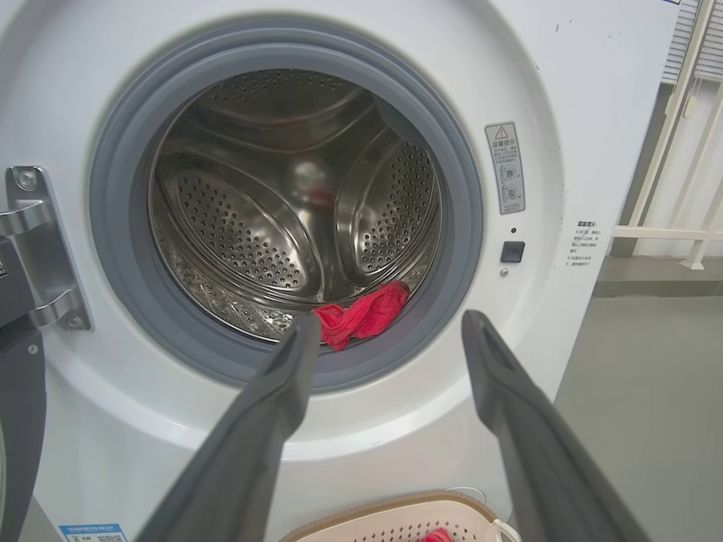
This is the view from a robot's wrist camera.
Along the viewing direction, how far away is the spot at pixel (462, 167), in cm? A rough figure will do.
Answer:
30
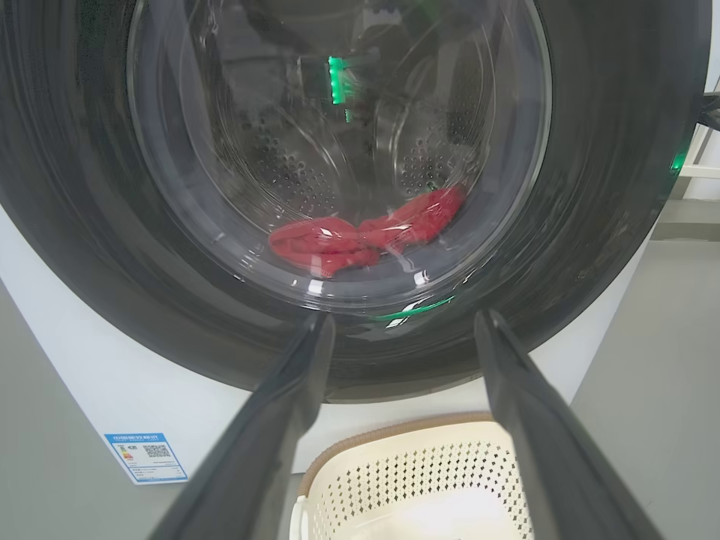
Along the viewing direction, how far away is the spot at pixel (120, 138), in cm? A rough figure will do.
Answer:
26
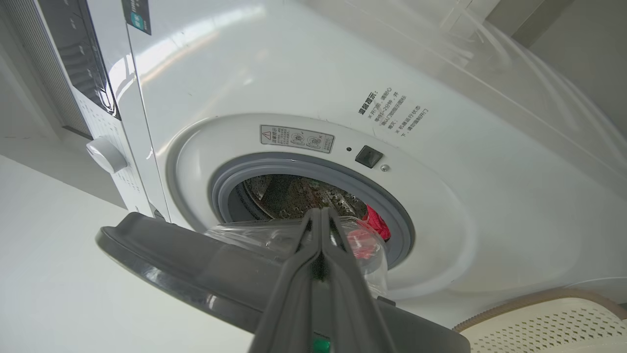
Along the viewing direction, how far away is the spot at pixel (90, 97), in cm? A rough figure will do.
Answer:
27
